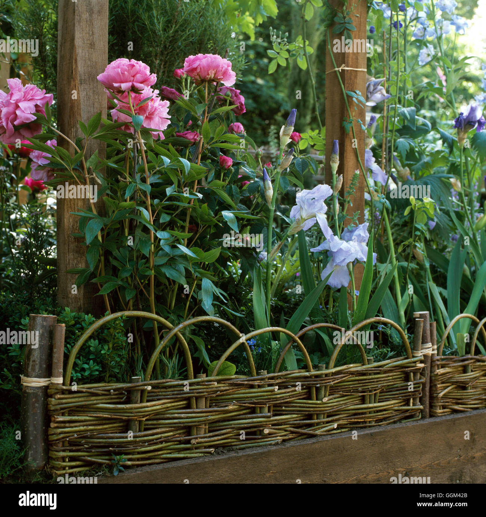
At what distance from the camera does the raffia tie at (39,381) appear?
1: 3 ft 2: 5 ft

2

Planning a pinch grasp: is the weathered wooden stake at (36,392) narrower than the 0.26 ft finger gap?
1: No 2: Yes

2

How much distance separates the camera from the weathered wooden stake at (36,392)?
1: 8 ft 2: 5 ft 3: 15 ft

2

In this picture, how far from the camera is the pink peony flower at (145,111)?
1: 5 ft 2: 7 ft 3: 3 ft 4: 4 ft

1

Along whichever side is longest, how long is the weathered wooden stake at (36,392) (feet)? No need to be exact.

1 ft.

Quick one: depth of the arched willow hoop at (128,315)?
1: 5 ft 2: 4 ft 3: 3 ft 4: 2 ft

1

